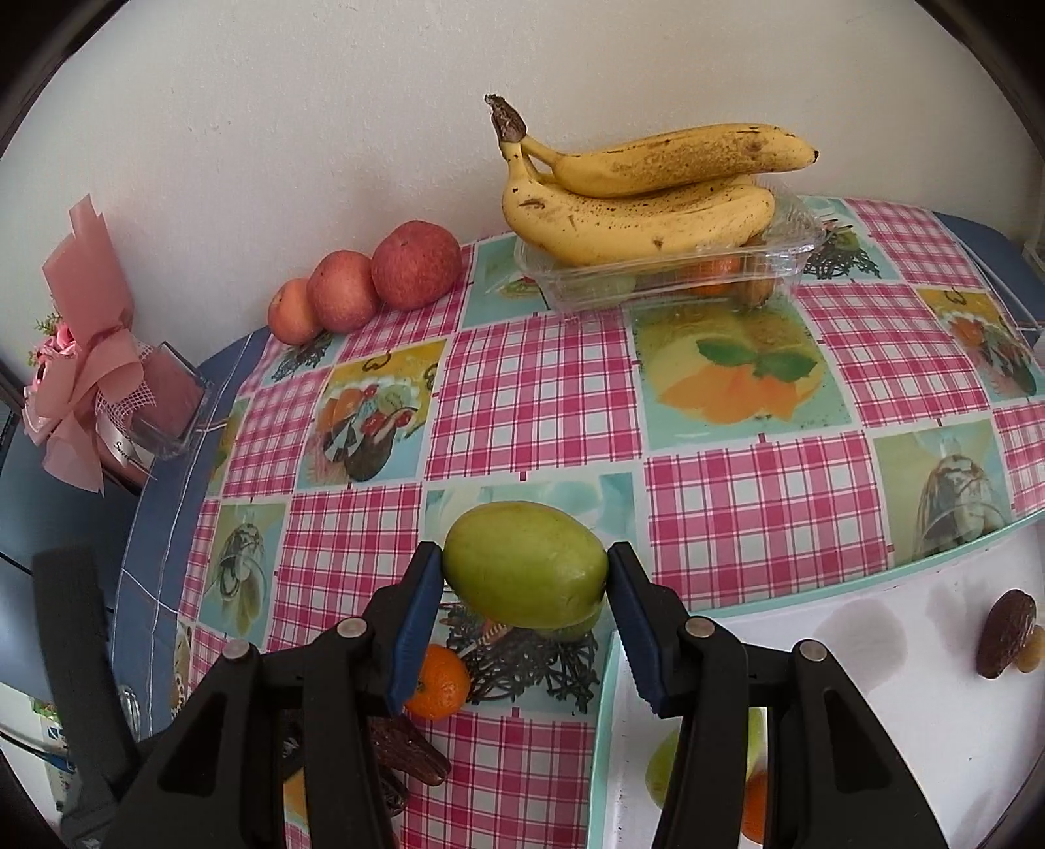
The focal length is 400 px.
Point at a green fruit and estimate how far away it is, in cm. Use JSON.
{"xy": [526, 563], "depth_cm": 10.3}
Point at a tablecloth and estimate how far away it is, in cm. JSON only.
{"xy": [536, 399], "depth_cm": 22.7}
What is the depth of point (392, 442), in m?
0.253
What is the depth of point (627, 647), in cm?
8.8
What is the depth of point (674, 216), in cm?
17.8
